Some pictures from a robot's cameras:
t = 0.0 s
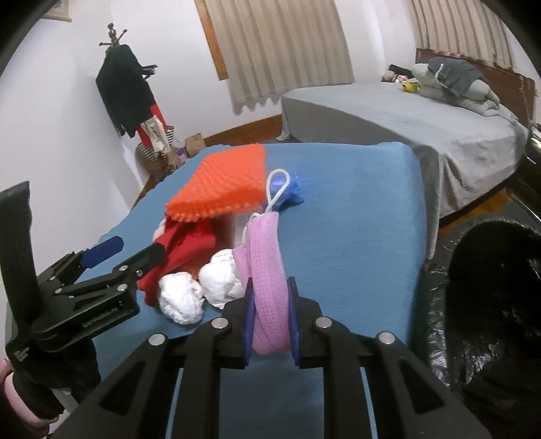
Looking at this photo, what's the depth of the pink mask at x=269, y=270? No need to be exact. 4 inches.
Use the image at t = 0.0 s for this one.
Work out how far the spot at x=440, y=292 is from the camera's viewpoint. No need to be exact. Somewhere near 5 inches.
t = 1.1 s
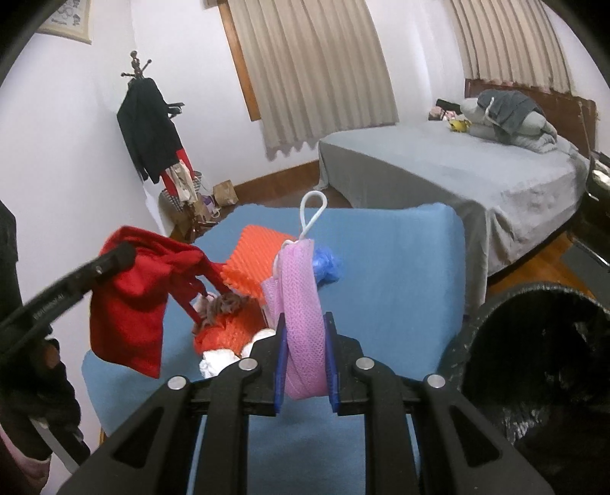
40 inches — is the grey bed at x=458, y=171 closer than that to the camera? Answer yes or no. Yes
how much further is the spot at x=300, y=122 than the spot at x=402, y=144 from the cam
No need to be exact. My estimate is 40 inches.
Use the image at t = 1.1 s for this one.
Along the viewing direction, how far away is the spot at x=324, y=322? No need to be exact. Close to 4 inches.
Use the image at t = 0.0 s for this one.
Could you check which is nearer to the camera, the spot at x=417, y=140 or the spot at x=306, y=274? The spot at x=306, y=274 is the nearer one.
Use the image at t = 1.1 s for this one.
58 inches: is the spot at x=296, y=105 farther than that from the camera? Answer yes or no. Yes
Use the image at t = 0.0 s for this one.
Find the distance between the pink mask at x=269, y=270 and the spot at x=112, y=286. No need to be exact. roughly 4 inches
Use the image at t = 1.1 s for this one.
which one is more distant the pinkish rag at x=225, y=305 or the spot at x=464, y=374 The more distant is the pinkish rag at x=225, y=305.
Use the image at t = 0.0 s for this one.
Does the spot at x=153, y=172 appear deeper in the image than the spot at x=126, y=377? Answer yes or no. Yes
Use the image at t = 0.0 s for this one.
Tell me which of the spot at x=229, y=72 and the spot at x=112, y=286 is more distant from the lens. I'd go with the spot at x=229, y=72.
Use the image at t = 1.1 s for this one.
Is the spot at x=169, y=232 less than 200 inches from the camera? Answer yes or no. Yes
